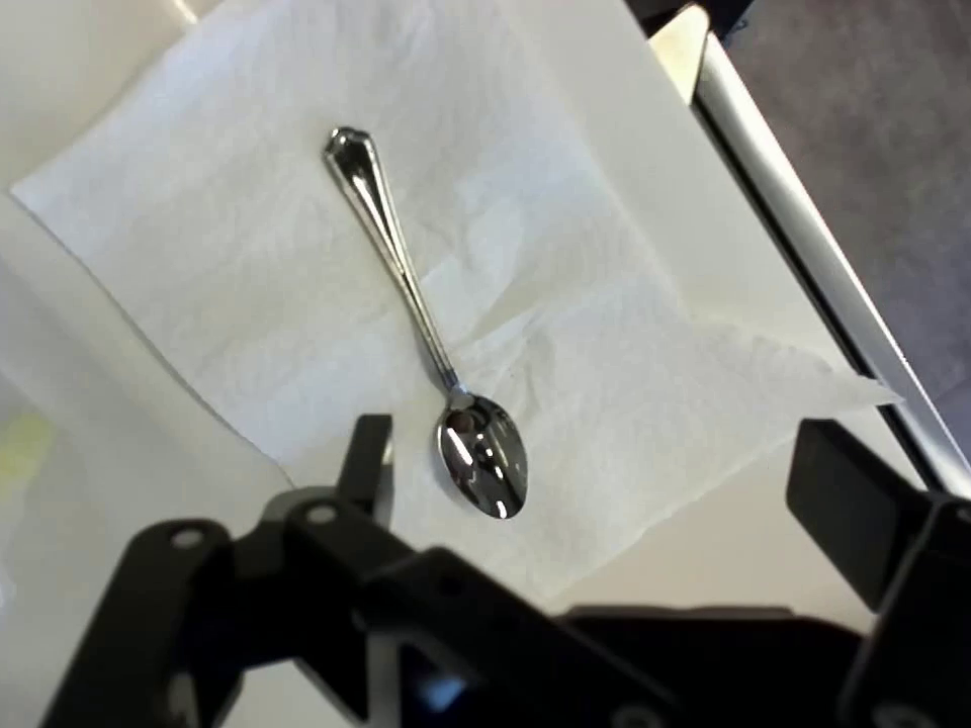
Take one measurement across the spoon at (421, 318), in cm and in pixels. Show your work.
Real size ≈ 17.7 cm
Opposite edges: (334, 129), (512, 516)
Apparent size = √((512 - 334)² + (516 - 129)²) = 426 px
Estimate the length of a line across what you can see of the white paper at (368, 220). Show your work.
Real size ≈ 27.8 cm
Opposite edges: (185, 38), (665, 515)
Apparent size = √((665 - 185)² + (515 - 38)²) = 677 px
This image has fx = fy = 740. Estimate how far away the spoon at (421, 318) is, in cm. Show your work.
Distance = focal length × real size / apparent size = 740 × 17.7 / 426 = 30.7 cm
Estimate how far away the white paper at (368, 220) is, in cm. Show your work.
Distance = focal length × real size / apparent size = 740 × 27.8 / 677 = 30.4 cm
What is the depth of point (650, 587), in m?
0.36
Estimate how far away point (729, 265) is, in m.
0.31
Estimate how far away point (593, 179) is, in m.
0.29
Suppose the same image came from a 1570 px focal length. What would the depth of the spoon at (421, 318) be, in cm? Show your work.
Distance = focal length × real size / apparent size = 1570 × 17.7 / 426 = 65.2 cm
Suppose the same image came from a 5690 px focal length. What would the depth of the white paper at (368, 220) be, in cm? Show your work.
Distance = focal length × real size / apparent size = 5690 × 27.8 / 677 = 233.7 cm
